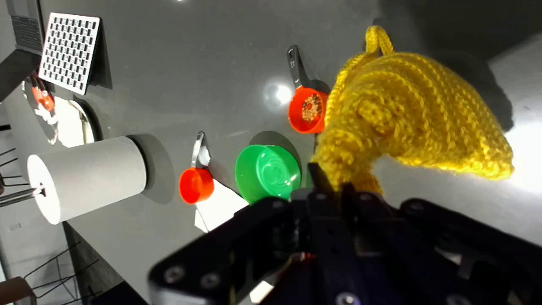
Operator: Tell me if pixel (103, 44) is beyond 1.5 metres from the camera. Return JSON.
Robot: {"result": false}
Operator: If you stretched a string from pixel (220, 254) straight to pixel (434, 27), how long would it be? In meters, please. Return JSON.
Robot: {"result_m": 0.370}
Operator: How far from the camera would you say pixel (333, 65) is? In meters, please. Return JSON.
Robot: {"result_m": 0.436}
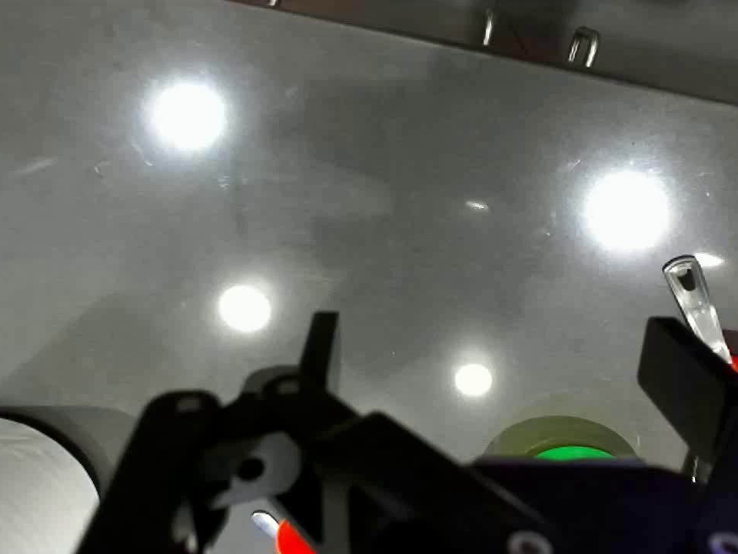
Operator: Tell me if pixel (371, 161) is beyond 0.5 metres from the camera. Return JSON.
Robot: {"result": false}
Operator: If you stretched a string from pixel (310, 312) straight to pixel (153, 135), how long would it be? In meters, please. Return JSON.
Robot: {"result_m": 0.161}
Operator: How far from the camera would you say pixel (236, 34) is? In meters, please. Return JSON.
Robot: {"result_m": 0.340}
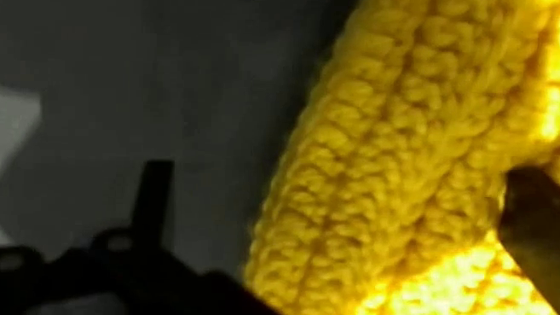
Operator: Tell me if pixel (312, 44) is beyond 0.2 metres from the camera. Return JSON.
Robot: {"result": false}
Operator: If you stretched a string from pixel (383, 253) straight to pixel (528, 32), how long would it be? In meters, please. Return JSON.
Robot: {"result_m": 0.062}
Operator: How far from the camera would you say pixel (387, 7) is? In meters, please. Return JSON.
Robot: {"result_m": 0.145}
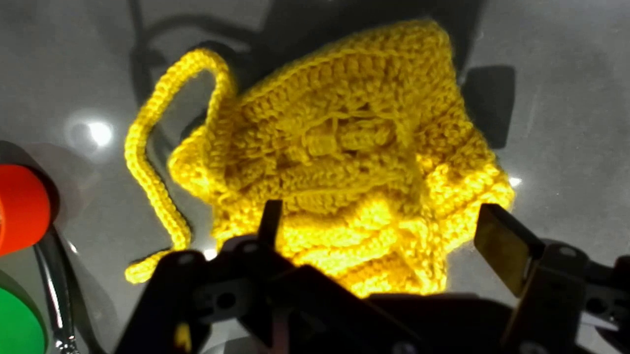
Operator: Tell me if pixel (247, 69) is beyond 0.09 metres from the camera. Return JSON.
Robot: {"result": true}
Operator: If you stretched a string from pixel (540, 308) straight to pixel (544, 165), how long would it be? In meters, please. Return JSON.
Robot: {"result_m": 0.161}
Operator: How far from the camera would you say pixel (544, 165) is? In meters, please. Return JSON.
Robot: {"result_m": 0.216}
